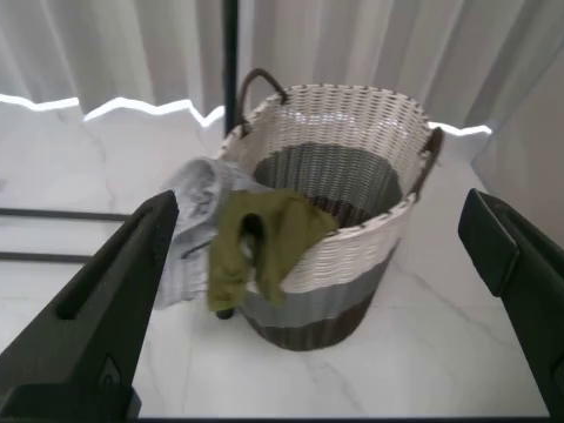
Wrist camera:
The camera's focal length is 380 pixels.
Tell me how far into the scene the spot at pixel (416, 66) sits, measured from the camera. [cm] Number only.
130.4
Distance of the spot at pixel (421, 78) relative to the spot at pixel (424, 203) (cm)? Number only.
46.1
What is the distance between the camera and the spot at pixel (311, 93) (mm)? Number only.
765
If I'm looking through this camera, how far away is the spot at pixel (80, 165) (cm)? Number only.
119.4
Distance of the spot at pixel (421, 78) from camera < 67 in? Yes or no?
yes
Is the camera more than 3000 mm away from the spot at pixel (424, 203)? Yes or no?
no
